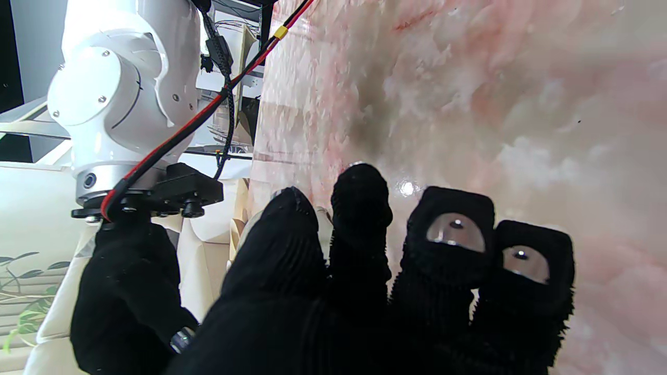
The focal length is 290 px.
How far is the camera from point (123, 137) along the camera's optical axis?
0.732ft

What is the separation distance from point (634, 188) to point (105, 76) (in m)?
0.326

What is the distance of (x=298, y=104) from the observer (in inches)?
18.81

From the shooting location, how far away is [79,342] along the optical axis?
17.9cm

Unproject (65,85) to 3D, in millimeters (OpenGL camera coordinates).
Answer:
(-215, 84, -222)

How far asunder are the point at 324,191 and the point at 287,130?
21.4 centimetres

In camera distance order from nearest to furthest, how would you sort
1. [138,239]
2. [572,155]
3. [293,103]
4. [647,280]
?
[647,280] → [572,155] → [138,239] → [293,103]

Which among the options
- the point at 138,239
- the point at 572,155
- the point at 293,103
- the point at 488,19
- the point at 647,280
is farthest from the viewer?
the point at 293,103

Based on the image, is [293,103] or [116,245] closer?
[116,245]

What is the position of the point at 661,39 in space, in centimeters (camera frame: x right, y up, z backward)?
(12.2, 5.7, -10.3)

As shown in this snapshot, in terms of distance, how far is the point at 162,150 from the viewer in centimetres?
23.1

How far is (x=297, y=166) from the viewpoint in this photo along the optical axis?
18.15 inches

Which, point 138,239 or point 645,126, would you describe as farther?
point 138,239

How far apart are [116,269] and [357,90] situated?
25.9 cm

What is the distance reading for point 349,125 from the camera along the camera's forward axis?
314 millimetres

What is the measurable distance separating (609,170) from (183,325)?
0.782ft

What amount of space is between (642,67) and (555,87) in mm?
31

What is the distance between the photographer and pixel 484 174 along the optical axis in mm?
166

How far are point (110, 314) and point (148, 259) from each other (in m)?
0.038

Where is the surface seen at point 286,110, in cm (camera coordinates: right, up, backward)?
(-9.6, 15.6, -54.1)

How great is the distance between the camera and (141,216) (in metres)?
0.229

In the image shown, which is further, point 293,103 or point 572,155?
point 293,103

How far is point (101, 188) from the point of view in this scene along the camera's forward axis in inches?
8.61
